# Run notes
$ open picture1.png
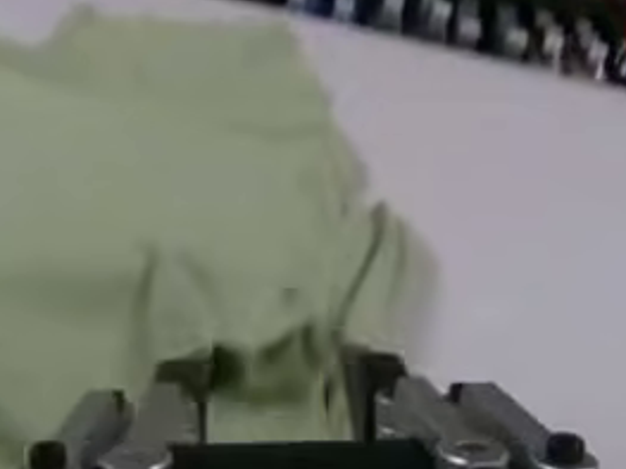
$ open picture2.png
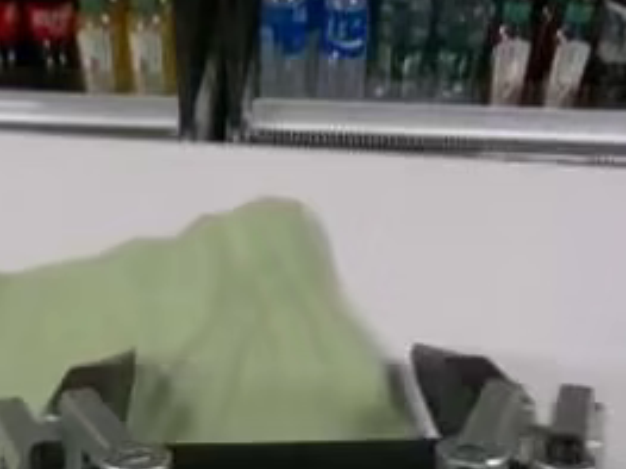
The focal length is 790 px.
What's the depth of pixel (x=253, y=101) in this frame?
104.9 centimeters
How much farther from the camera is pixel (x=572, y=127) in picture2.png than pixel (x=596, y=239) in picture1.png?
58.6 centimeters
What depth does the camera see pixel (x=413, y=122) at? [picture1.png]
52.5 centimeters
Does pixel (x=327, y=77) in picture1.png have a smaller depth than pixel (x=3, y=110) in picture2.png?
yes
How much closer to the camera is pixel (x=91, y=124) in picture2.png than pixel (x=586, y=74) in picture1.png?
34.3 centimeters
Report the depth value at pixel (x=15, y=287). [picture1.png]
32.7 centimeters
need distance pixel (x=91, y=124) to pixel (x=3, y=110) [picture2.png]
12.1 centimeters
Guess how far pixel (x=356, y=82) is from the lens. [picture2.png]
107.8 centimeters
